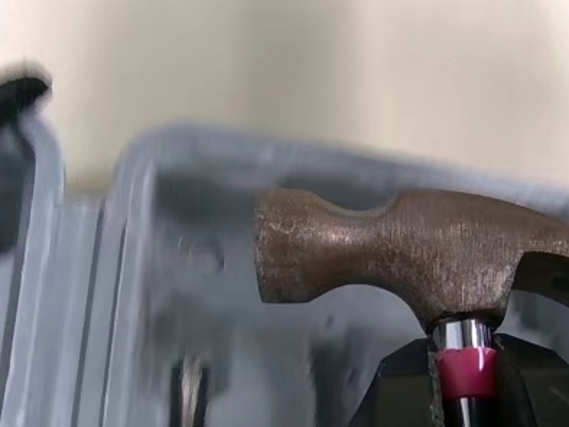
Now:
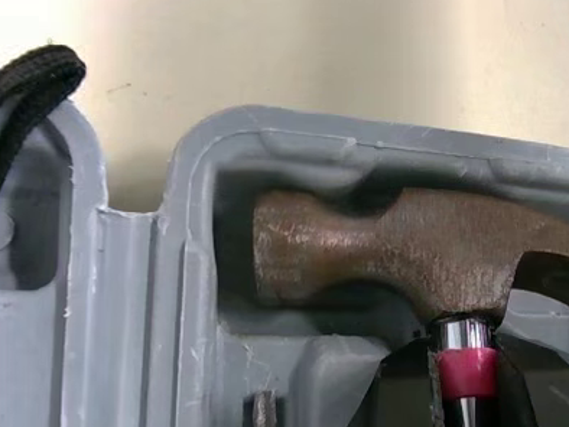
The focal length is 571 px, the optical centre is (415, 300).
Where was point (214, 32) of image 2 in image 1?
[163, 69]
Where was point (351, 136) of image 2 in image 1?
[271, 149]
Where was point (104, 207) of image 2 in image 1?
[60, 196]
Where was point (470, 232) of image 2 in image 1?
moved
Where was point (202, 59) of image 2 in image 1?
[152, 90]
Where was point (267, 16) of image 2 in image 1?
[209, 59]
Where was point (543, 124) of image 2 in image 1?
[443, 153]
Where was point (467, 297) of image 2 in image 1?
moved
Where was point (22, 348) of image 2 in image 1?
out of view
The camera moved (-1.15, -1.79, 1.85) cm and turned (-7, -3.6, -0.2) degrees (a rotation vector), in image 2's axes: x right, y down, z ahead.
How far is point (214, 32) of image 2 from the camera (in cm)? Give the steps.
Same point in image 1: (163, 69)
Lens distortion: small
Corrected for the turn = (163, 69) rotated by (7, 3.6, 0.2) degrees = (192, -10)
Parallax in y = -10 - 32 = -42 px
Pixels from centre = -10 - 300 = -310 px
Depth = (focal length * move down - pixels from centre * move ahead) / parallax = (571 * (-1.79) - (-310) * 1.85) / (-42) = (-1022.09 - (-573.5)) / (-42) = -448.59 / (-42) = 10.7 cm
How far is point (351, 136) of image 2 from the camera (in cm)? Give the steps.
Same point in image 1: (271, 149)
Lens distortion: small
Corrected for the turn = (271, 149) rotated by (7, 3.6, 0.2) degrees = (304, 74)
Parallax in y = 74 - 136 = -62 px
Pixels from centre = 74 - 300 = -226 px
Depth = (focal length * move down - pixels from centre * move ahead) / parallax = (571 * (-1.79) - (-226) * 1.85) / (-62) = (-1022.09 - (-418.1)) / (-62) = -603.99 / (-62) = 9.7 cm
